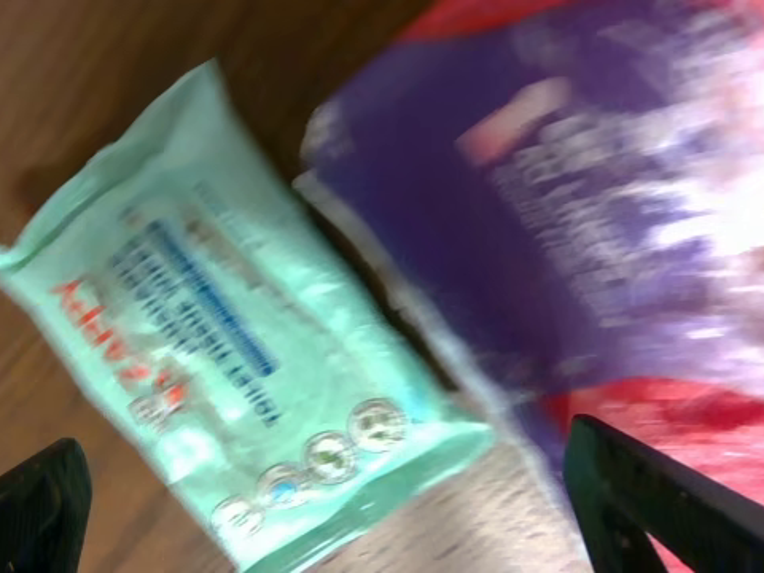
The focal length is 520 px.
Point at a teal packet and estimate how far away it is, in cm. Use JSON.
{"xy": [229, 349], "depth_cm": 13.5}
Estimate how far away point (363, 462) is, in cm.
14.1
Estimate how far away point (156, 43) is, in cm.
15.1
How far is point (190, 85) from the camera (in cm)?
14.2
